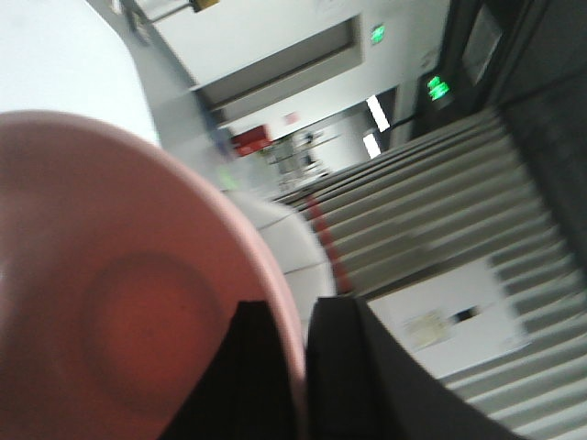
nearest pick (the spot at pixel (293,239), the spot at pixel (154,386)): the spot at pixel (154,386)
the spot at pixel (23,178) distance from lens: 4.8 inches
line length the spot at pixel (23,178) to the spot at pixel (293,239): 41.0 inches
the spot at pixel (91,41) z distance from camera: 26.6 inches
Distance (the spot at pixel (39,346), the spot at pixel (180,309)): 1.8 inches
